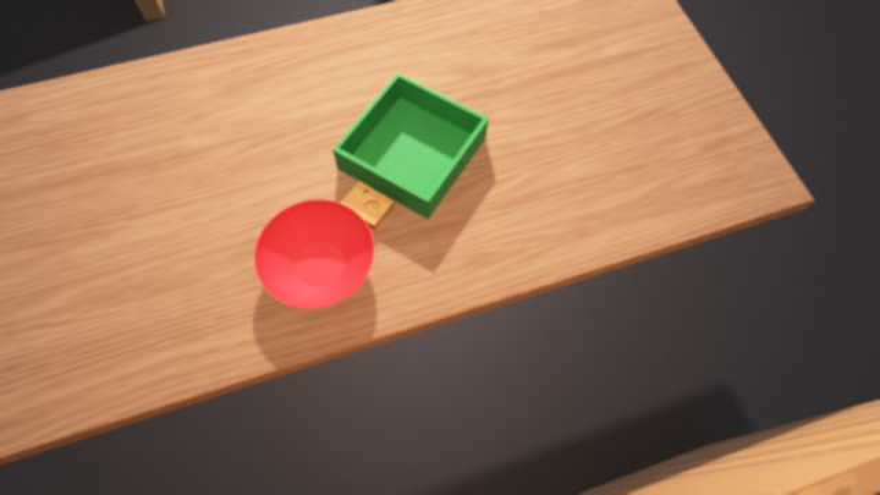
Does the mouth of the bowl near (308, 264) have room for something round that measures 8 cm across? yes
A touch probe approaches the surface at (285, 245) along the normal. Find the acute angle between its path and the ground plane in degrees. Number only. 55
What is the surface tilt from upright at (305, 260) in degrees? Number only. 90
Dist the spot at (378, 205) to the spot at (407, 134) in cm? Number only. 15
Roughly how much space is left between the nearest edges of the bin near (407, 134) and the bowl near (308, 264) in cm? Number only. 6
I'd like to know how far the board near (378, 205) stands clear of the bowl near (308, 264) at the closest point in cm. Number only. 2
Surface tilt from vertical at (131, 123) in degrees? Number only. 90
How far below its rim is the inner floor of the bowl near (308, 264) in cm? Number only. 5
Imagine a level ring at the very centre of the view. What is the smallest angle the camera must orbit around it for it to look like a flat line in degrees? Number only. 65
